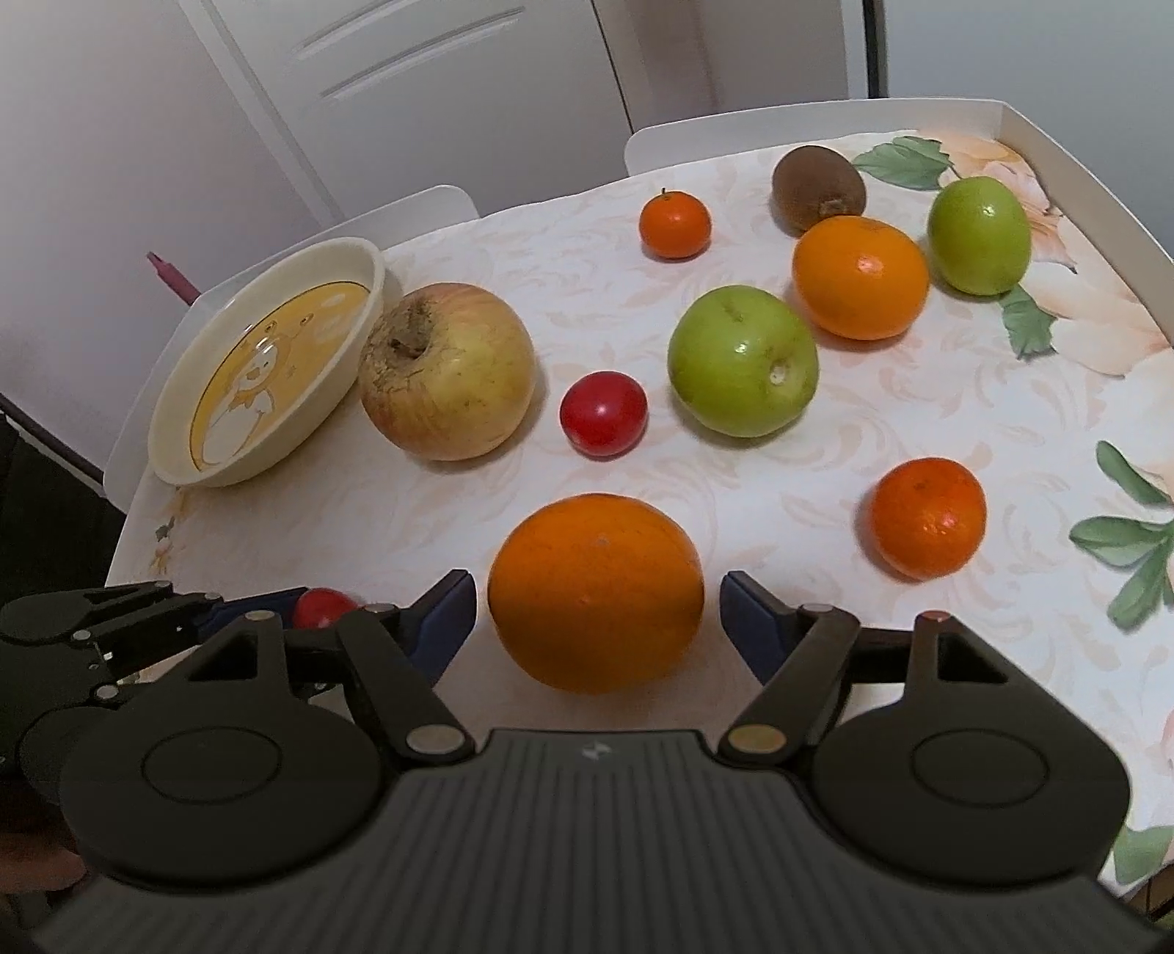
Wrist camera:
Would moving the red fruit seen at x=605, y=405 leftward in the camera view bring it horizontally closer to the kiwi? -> no
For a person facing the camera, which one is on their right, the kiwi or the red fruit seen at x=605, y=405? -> the red fruit
